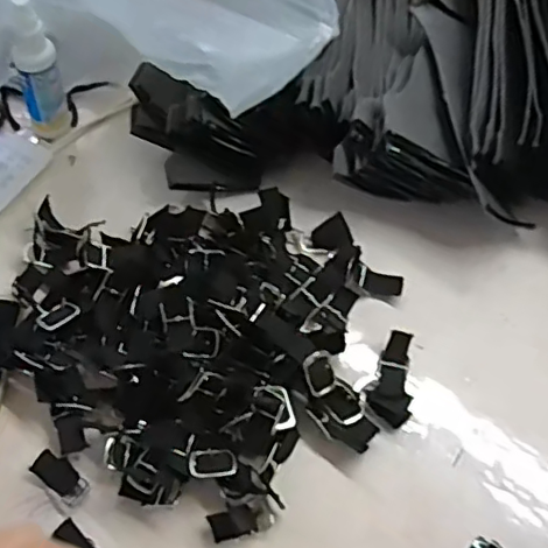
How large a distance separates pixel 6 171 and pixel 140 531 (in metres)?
0.29

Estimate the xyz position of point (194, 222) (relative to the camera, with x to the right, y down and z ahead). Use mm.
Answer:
(-56, -36, 467)

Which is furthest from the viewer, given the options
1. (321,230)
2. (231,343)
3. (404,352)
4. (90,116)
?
(90,116)

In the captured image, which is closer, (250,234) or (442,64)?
(250,234)

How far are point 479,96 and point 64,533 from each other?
390 millimetres

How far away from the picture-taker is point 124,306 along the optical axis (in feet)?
1.33

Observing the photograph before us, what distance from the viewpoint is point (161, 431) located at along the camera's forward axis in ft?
1.22

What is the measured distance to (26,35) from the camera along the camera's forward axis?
1.493 ft

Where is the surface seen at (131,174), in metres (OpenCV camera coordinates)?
(-0.119, -0.082, 0.551)

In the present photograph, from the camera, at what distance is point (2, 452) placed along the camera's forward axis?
376mm

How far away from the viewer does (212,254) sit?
16.69 inches

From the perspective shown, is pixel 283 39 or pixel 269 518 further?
pixel 283 39

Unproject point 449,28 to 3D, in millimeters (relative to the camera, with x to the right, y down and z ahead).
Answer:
(126, -179, 522)

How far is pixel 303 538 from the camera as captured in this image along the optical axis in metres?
0.36

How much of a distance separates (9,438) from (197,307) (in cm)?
13.7

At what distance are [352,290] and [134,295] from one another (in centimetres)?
14.5

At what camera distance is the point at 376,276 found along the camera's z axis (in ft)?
1.50

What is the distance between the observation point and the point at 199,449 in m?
0.37

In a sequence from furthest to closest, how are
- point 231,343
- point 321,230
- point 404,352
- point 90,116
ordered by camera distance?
point 90,116 > point 321,230 > point 404,352 > point 231,343

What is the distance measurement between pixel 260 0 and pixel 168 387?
257 mm

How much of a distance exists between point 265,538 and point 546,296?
251mm

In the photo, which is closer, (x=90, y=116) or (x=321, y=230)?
(x=321, y=230)

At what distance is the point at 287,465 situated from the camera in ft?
1.26
